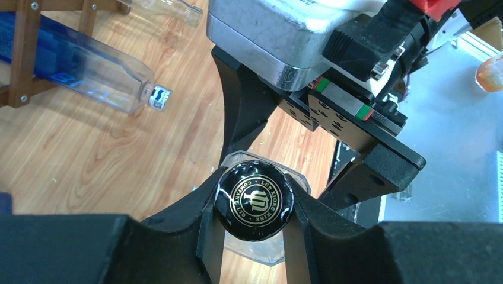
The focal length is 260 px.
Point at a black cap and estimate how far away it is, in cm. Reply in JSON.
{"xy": [254, 202], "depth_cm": 9.8}
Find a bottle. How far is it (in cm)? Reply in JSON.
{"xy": [79, 63], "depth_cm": 32.1}
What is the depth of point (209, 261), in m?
0.089
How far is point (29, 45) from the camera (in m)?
0.265
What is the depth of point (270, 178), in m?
0.101
